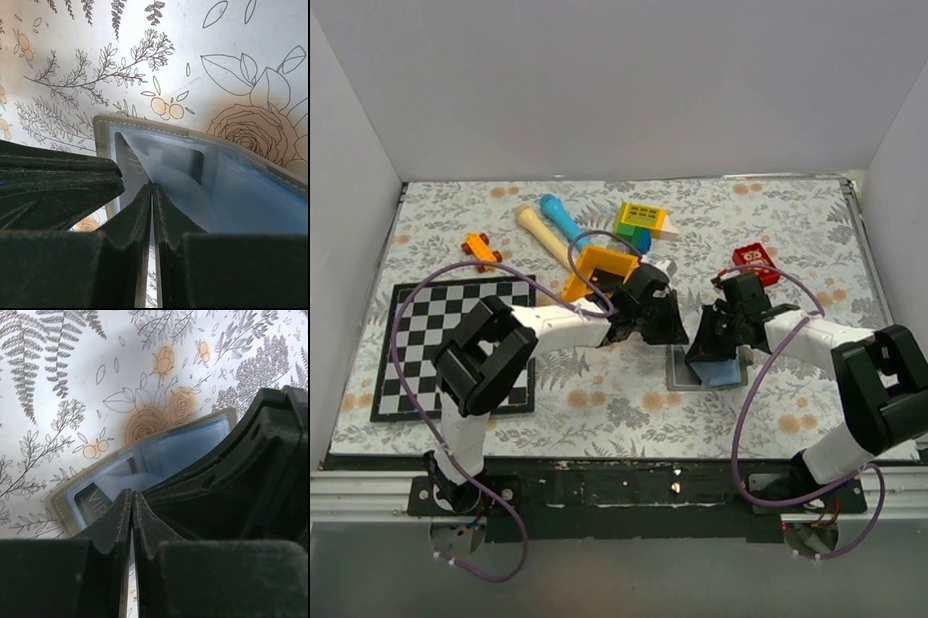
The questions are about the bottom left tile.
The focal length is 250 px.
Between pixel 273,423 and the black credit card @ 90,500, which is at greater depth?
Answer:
the black credit card @ 90,500
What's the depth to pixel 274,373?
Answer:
about 11.7 inches
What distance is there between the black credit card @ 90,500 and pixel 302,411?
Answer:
about 5.2 inches
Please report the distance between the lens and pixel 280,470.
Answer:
about 4.1 inches
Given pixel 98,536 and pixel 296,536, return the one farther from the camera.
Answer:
pixel 296,536
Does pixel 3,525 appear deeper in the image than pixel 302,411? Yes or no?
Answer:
yes
